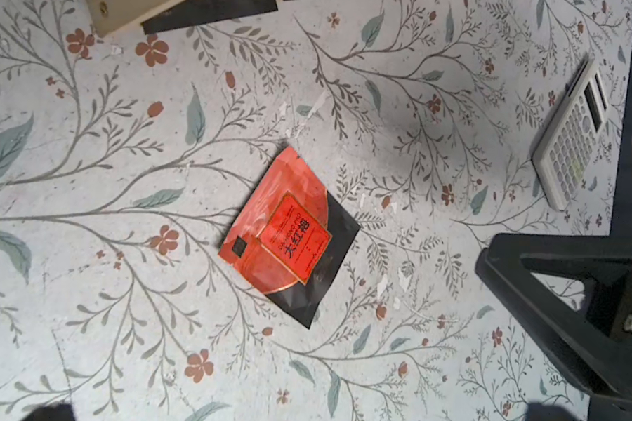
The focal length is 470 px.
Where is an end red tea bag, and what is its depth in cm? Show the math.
Position in the image: (287, 245)
Edge pixels: (260, 291), (326, 190)
Size in pixels = √((326 − 260)² + (291 − 190)²) = 121 px
Physical size ≈ 7.6 cm
Depth = focal length × physical size / size in pixels = 470 × 7.6 / 121 = 29.5 cm
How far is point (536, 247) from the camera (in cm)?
23.7
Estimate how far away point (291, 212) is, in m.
0.30
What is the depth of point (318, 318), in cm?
32.8
